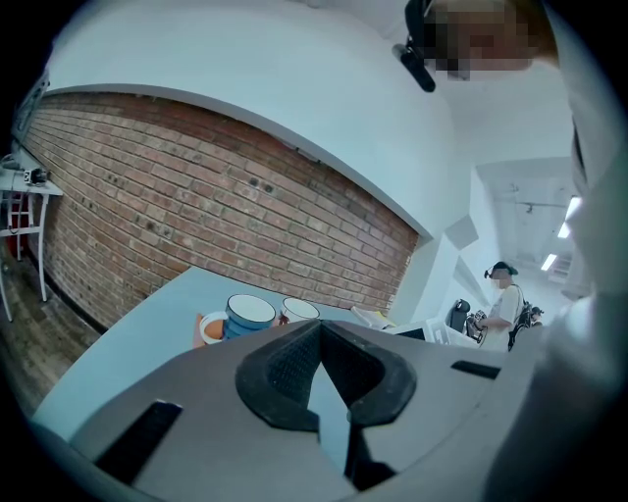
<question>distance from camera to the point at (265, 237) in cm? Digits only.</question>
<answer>63.3</answer>
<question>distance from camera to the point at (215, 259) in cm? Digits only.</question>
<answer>56.7</answer>
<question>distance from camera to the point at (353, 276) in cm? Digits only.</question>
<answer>83.6</answer>
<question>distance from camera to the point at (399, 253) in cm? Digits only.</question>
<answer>95.5</answer>
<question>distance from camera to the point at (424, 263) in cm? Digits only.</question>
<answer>90.3</answer>
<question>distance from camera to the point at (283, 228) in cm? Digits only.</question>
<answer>65.6</answer>
